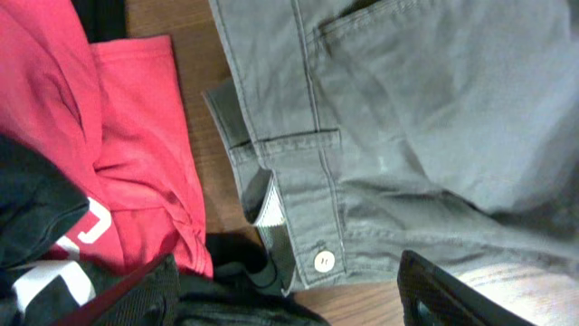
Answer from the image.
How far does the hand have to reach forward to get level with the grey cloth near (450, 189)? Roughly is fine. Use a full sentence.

For the fingertips to be even with the grey cloth near (450, 189), the arm must advance 5 in.

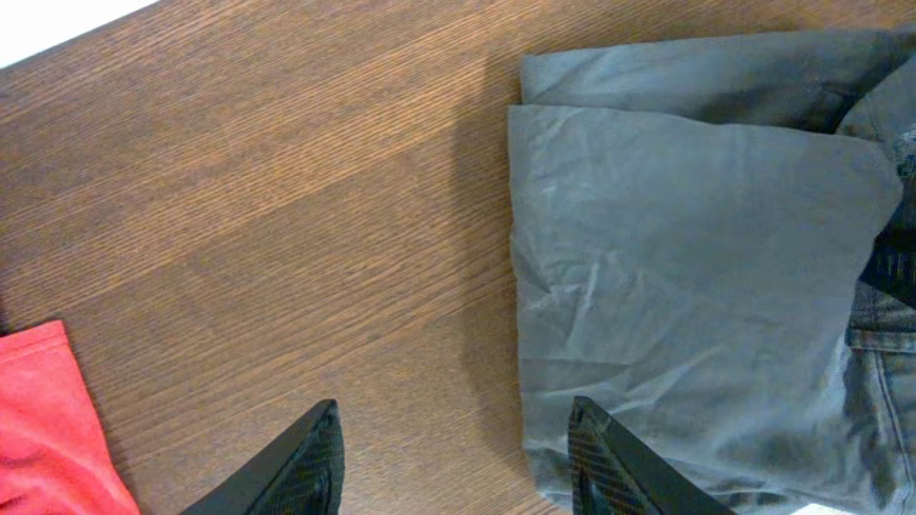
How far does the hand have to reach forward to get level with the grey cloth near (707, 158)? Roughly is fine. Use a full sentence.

For the fingertips to be even with the grey cloth near (707, 158), the arm must advance 7 in.

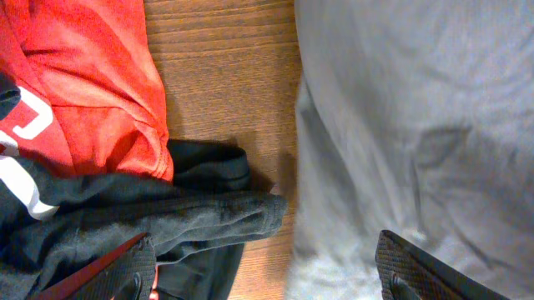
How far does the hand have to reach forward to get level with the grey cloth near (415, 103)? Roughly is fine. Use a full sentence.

For the fingertips to be even with the grey cloth near (415, 103), the arm must advance 5 in.

